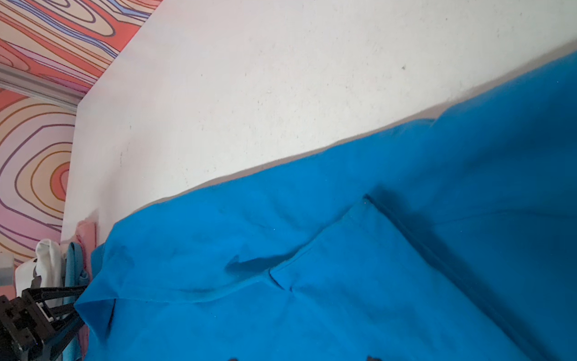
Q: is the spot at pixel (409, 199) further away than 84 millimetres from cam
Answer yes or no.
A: Yes.
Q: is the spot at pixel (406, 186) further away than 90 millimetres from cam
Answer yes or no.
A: Yes.
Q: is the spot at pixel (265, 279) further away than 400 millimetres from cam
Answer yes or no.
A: No.
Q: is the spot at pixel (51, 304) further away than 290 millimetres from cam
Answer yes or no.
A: Yes.
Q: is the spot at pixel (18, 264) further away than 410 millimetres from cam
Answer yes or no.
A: Yes.
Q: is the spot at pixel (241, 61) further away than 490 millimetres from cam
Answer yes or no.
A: No.
